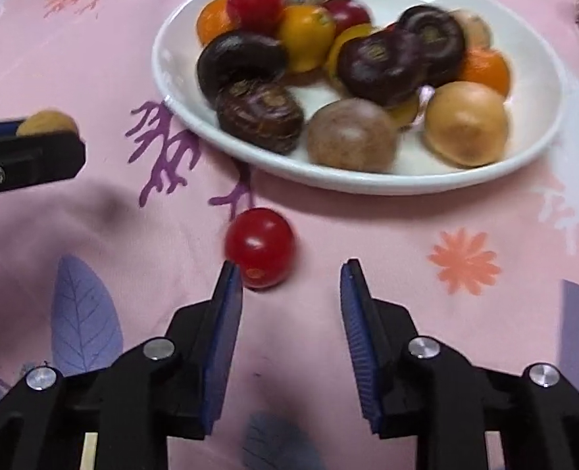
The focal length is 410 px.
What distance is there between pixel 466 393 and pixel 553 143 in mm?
198

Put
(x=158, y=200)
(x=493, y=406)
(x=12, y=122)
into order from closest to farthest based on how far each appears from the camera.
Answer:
(x=493, y=406) < (x=12, y=122) < (x=158, y=200)

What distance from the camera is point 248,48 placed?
0.175m

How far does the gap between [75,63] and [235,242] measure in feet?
0.719

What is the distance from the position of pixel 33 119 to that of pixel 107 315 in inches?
3.28

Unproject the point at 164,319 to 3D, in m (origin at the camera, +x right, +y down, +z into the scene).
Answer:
(-0.049, 0.035, 0.153)

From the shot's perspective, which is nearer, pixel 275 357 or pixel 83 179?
pixel 275 357

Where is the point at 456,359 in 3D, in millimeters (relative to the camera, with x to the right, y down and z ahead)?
(33, 26, 74)

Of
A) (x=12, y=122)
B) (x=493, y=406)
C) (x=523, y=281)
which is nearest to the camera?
(x=493, y=406)

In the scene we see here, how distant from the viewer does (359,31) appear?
18.8cm

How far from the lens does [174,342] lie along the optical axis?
0.085 m

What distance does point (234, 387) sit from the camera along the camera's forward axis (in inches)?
5.44

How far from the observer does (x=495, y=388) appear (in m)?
0.071

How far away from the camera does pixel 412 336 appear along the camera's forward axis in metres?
0.087

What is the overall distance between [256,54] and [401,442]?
176 millimetres

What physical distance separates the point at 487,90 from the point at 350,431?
157 millimetres

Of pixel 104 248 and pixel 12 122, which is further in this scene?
pixel 104 248

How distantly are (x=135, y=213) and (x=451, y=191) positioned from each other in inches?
5.94

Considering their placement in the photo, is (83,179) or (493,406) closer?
(493,406)

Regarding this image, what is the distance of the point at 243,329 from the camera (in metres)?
0.151

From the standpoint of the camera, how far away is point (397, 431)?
0.069m

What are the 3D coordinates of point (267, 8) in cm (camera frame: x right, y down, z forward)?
(-1.1, -10.9, 17.5)

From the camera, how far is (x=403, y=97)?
16.4 cm
